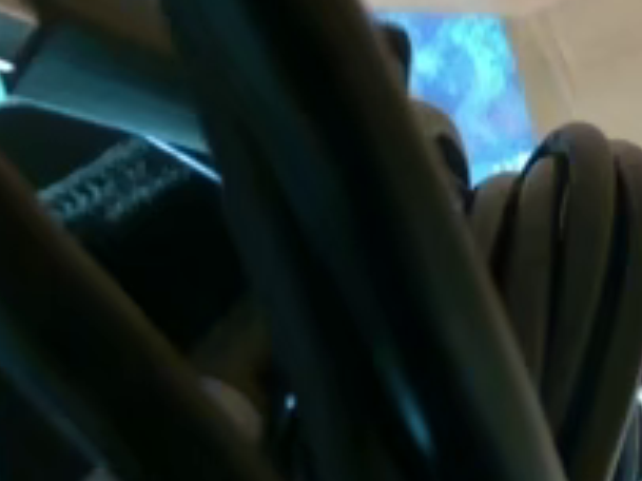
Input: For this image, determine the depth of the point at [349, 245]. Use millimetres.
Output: 63 millimetres.
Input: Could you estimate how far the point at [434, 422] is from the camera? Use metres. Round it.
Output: 0.06 metres.
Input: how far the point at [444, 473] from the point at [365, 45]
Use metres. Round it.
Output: 0.03 metres.
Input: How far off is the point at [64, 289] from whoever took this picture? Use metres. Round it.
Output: 0.07 metres.
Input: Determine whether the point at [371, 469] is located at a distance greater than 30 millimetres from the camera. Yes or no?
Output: Yes.
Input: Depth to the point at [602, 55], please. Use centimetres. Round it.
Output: 74 centimetres.
